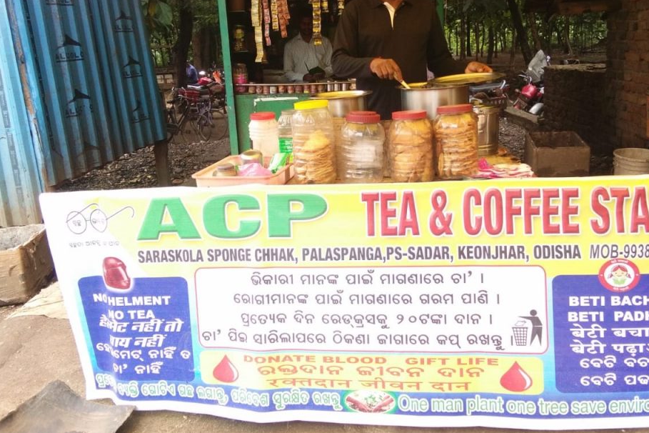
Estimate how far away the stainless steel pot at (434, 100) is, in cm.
238.3
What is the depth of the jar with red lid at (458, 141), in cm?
220.1
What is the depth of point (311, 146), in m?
2.246
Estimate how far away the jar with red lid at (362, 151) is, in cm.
223.8
